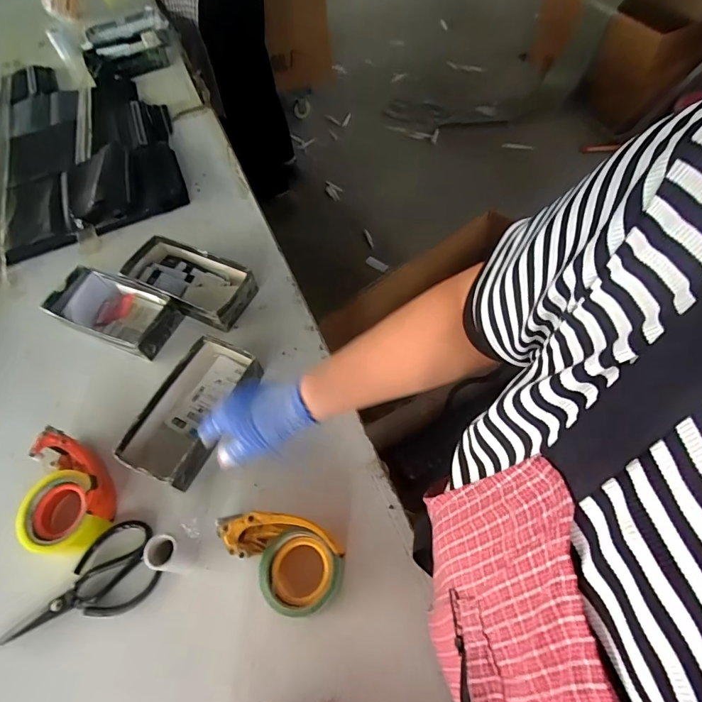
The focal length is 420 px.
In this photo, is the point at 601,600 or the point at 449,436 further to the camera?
the point at 449,436

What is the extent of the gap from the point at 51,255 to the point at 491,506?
0.974m

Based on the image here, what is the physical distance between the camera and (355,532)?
55.3 cm

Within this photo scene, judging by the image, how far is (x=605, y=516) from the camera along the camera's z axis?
191 mm

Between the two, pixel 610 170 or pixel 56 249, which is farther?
pixel 56 249

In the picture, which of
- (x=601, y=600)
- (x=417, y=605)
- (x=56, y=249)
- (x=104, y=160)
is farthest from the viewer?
(x=104, y=160)

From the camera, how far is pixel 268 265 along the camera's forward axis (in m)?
0.803

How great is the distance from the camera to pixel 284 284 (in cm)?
77.9

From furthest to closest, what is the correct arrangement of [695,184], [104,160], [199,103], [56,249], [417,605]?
[199,103]
[104,160]
[56,249]
[417,605]
[695,184]

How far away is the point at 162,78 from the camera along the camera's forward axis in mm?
1251

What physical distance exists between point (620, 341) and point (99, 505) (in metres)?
0.609

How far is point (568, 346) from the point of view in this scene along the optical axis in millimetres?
228

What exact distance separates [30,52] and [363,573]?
1894 millimetres

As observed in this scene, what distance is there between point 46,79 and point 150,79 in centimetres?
37.3

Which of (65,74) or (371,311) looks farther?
(65,74)

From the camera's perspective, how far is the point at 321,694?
1.528 feet

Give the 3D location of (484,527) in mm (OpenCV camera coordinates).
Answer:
(79, 104, 248)

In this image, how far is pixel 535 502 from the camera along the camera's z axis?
0.220 metres

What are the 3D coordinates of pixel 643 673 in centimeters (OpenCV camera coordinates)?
(12.0, 13.2, 17.2)

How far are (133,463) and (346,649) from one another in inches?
14.27

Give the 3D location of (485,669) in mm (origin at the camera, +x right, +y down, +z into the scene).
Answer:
(78, 185, 243)

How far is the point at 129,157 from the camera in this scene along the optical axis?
38.37 inches

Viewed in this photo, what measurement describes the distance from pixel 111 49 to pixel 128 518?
1.430 meters
